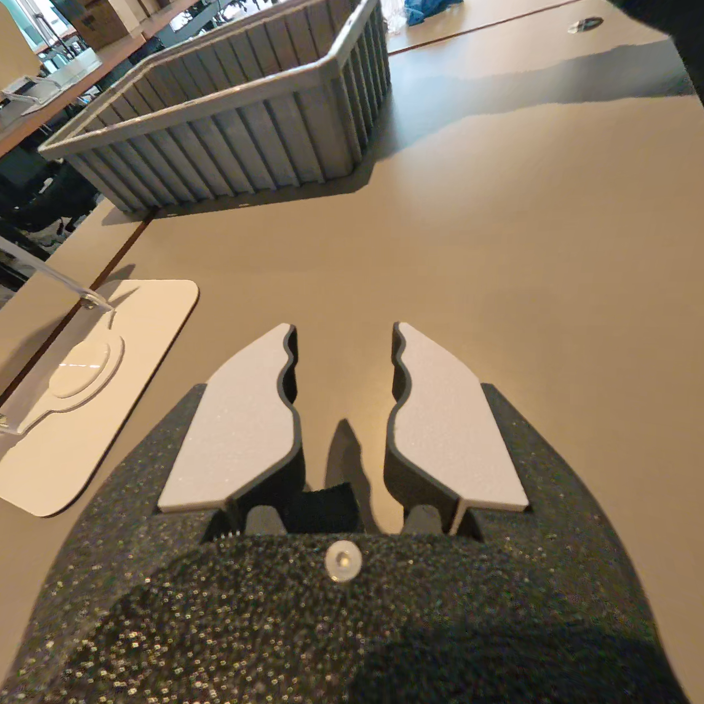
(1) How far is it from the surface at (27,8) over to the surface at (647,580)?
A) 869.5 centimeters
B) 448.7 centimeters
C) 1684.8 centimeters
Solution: B
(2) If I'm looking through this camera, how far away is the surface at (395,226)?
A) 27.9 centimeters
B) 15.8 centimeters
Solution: A
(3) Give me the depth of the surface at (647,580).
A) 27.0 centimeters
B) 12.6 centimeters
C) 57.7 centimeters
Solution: B
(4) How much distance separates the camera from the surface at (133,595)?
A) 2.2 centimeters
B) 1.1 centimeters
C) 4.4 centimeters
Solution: C
